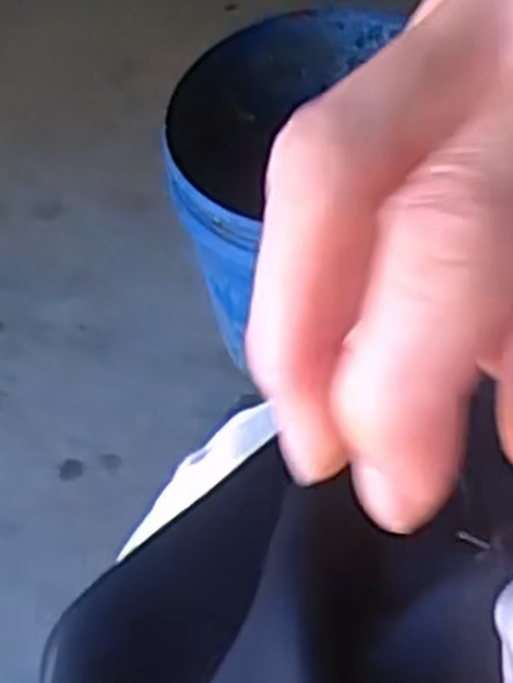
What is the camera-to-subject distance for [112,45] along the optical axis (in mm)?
1268

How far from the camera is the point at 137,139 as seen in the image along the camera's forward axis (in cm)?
113.8

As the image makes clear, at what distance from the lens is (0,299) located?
1006 mm

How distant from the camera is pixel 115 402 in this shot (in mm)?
911

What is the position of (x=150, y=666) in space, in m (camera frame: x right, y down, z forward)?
(-0.021, 0.064, 0.204)

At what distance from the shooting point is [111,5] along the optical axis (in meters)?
1.256

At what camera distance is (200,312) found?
980 millimetres

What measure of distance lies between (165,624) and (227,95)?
2.282 feet

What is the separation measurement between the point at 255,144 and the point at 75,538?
38.6 cm

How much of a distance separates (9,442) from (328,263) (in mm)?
798

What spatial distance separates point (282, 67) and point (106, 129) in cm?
36.0

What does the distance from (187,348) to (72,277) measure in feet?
0.501

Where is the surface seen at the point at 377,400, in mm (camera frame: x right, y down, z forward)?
(16, 8, 135)

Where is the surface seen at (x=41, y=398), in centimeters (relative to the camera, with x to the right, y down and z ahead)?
(-20.4, 5.3, 93.8)

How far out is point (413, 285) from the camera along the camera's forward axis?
128 millimetres

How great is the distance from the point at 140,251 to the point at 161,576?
801 millimetres

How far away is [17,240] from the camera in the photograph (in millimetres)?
1045

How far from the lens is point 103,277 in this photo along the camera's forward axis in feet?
3.283
